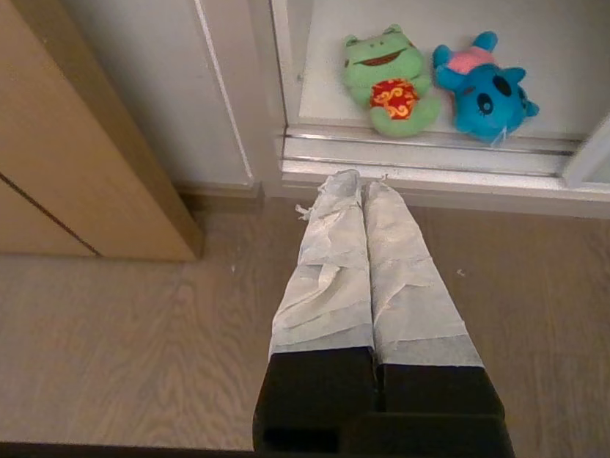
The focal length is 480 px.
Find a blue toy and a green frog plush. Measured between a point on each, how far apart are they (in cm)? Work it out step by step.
Blue toy: at (495, 107), depth ≈ 68.0 cm
Green frog plush: at (388, 81), depth ≈ 72.0 cm
Offset across the image ≈ 15.6 cm
Depth offset = 72.0 - 68.0 = 4.0 cm
Total distance = √(offset across the image² + depth offset²) = √(15.6² + 4.0²) = 16.1 cm
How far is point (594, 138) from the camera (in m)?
0.62
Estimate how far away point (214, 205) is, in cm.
78.0
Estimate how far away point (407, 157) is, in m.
0.76
